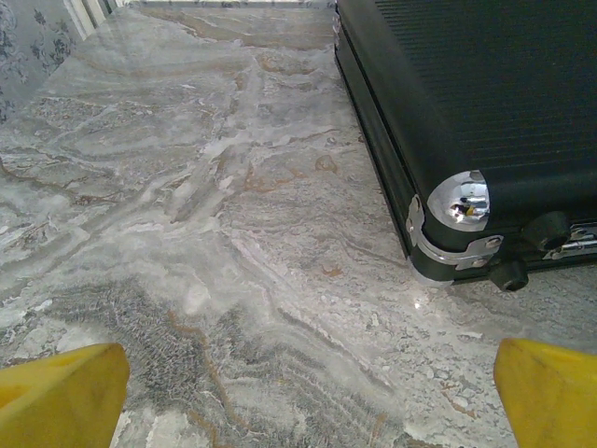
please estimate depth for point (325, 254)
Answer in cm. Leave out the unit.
18.5
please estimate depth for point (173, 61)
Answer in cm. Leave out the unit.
30.9
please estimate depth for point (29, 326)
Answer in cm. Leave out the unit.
16.7
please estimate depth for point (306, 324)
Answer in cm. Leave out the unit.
16.3
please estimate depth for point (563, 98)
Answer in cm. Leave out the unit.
14.8
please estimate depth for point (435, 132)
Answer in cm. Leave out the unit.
14.2
